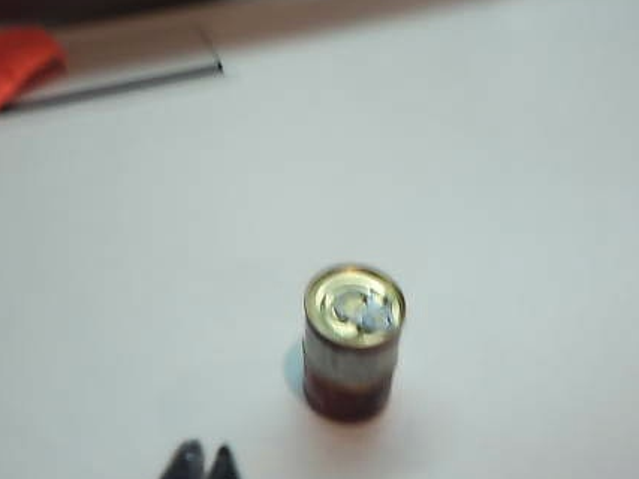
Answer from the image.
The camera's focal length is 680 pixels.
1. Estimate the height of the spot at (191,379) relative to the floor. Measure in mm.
0
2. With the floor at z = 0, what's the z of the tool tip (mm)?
262
